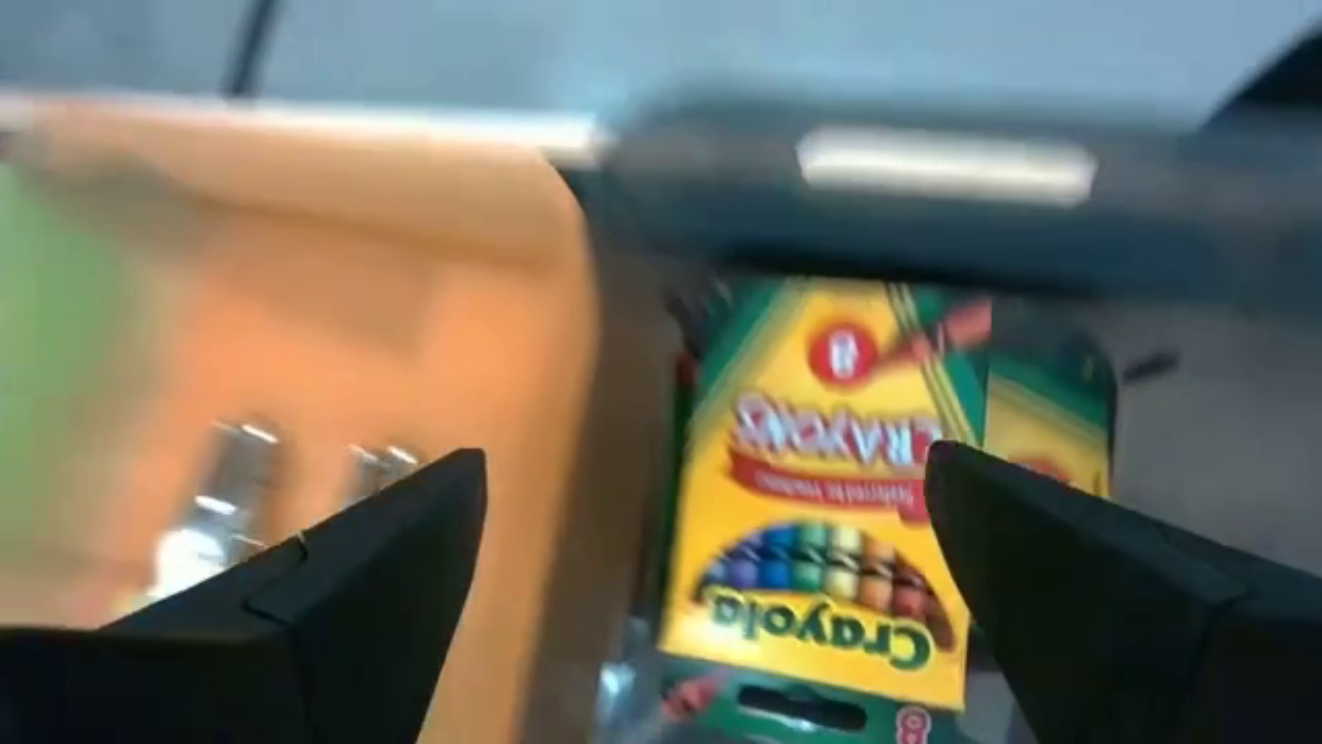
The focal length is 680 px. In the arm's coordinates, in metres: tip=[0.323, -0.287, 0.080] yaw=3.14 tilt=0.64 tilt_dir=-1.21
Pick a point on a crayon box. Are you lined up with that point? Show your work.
Crayon box: pixel (839, 507)
Going straight down, the gripper lands at: (766, 501)
Offset right in the picture ≈ 0.017 m
Offset up in the picture ≈ -0.002 m
Picture right, in the arm's axes = (cos(yaw), sin(yaw)) = (cos(3.14), sin(3.14)) = (-1.000, 0.002)
Picture up, in the arm's axes = (-sin(yaw), cos(yaw)) = (-0.002, -1.000)
Move = offset right · picture right + offset up · picture up = 0.017 · (-1.000, 0.002) + (-0.002) · (-0.002, -1.000) = (-0.017, 0.002) m
Target = tip + move = (0.323, -0.287) + (-0.017, 0.002) = (0.306, -0.285) m
Length of the move = √((-0.017)² + 0.002²) = 0.017 m
Lined up (within 0.02 m)? 0.017 < 0.02, so yes
